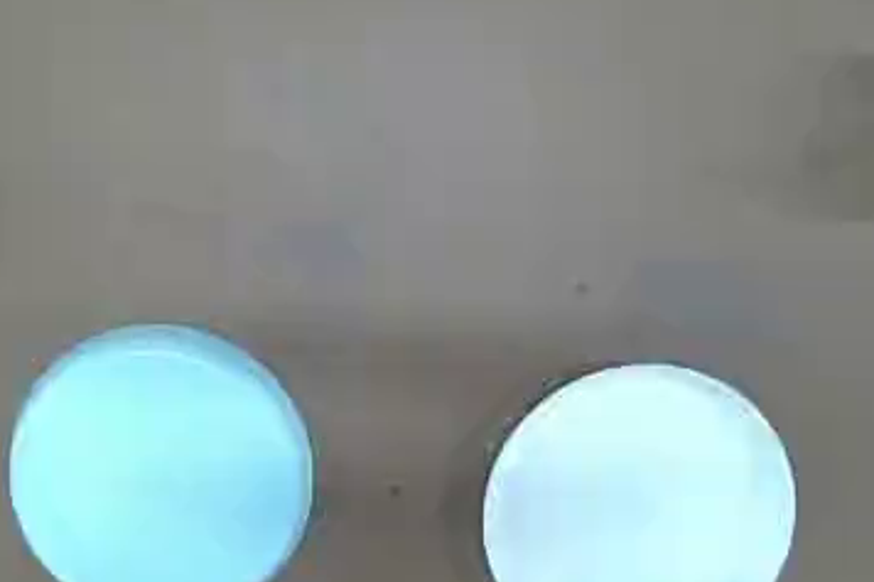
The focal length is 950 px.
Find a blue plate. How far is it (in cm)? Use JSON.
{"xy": [158, 472], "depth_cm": 53.7}
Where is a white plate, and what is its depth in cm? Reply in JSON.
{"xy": [641, 516], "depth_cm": 57.0}
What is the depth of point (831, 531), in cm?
58.2
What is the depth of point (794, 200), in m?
0.546
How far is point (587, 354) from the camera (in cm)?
56.0
